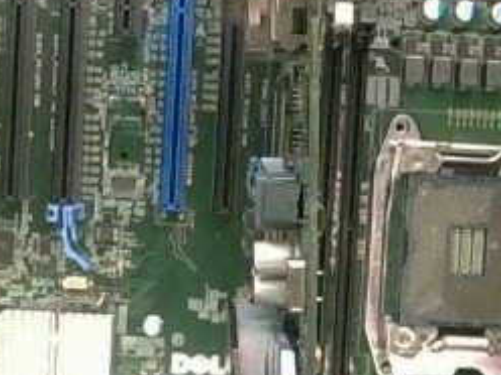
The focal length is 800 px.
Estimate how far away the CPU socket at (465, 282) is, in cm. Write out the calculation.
Real size: about 8.6 cm
Opposite edges: (462, 367), (472, 143)
Apparent size = sqrt((472 - 462)^2 + (367 - 143)^2) = 224 px
Depth = focal length * real size / apparent size = 800 * 8.6 / 224 = 30.7 cm
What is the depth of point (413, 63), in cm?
30.4
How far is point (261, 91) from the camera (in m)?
0.31
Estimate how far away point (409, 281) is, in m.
0.31
